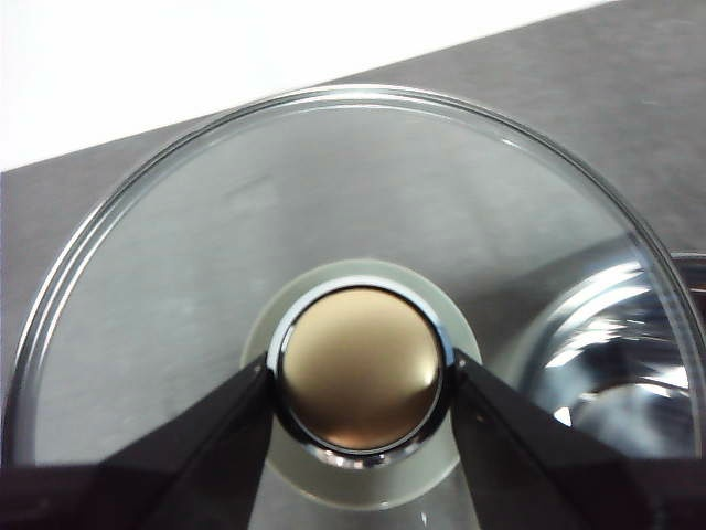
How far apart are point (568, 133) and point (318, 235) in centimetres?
27.3

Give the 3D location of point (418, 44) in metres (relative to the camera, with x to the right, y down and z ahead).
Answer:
(0.063, -0.242, 0.550)

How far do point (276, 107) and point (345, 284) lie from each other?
9.2 centimetres

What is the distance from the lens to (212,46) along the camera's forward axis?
47.0 cm

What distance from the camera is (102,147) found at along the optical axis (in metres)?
0.533

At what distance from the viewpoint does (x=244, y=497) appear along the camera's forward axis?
103mm

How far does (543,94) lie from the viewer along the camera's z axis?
0.530 metres

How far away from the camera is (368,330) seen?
11.4 centimetres

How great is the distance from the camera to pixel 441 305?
12.8 centimetres

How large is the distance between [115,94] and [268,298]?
24.3 cm

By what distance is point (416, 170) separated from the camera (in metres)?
0.508

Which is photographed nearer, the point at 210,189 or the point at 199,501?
the point at 199,501

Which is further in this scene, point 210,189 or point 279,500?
point 210,189

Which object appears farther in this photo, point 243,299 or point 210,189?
point 210,189

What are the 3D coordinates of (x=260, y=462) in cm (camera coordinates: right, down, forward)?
(-2.2, 4.4, 11.2)

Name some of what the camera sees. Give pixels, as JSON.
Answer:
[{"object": "glass lid", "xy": [222, 244]}]

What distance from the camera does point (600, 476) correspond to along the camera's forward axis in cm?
6.3

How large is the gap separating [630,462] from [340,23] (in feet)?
1.674
